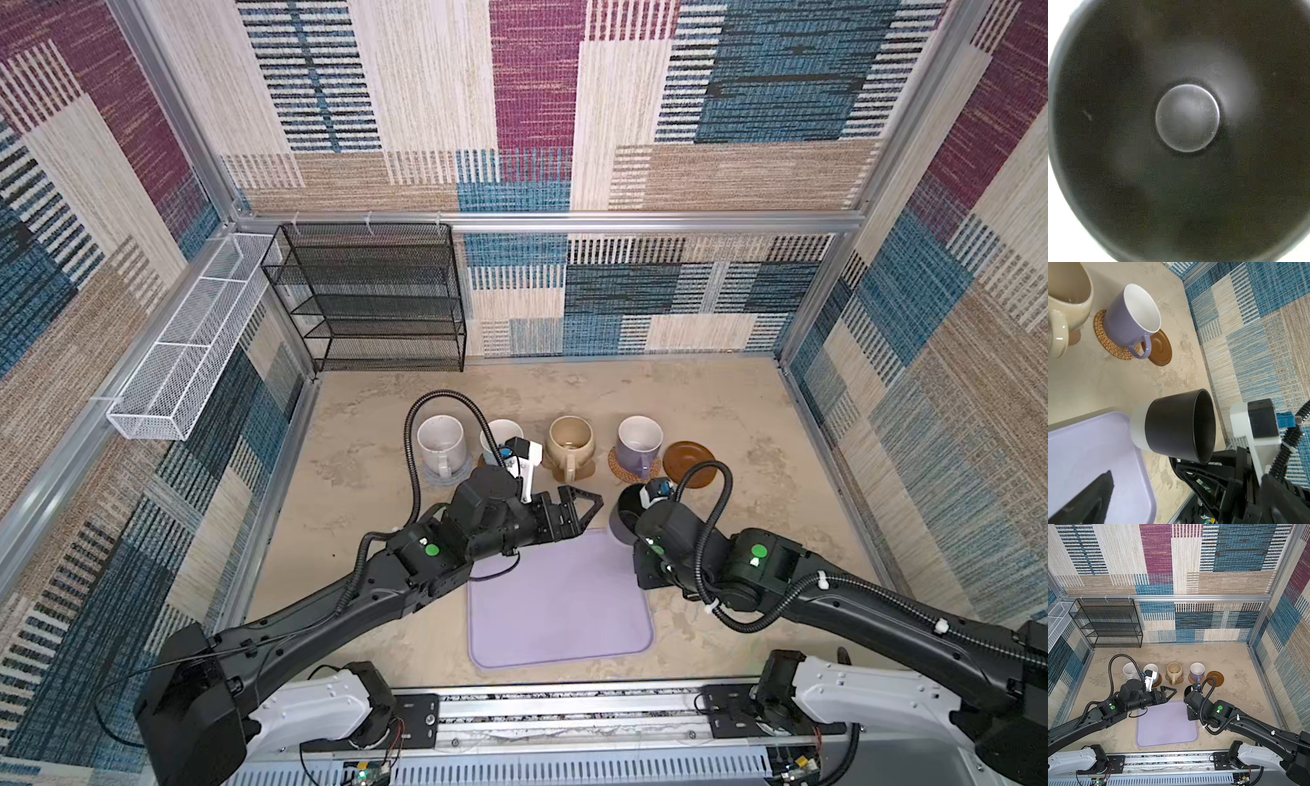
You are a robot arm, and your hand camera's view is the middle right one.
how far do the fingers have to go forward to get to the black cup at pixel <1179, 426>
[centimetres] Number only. 8.0
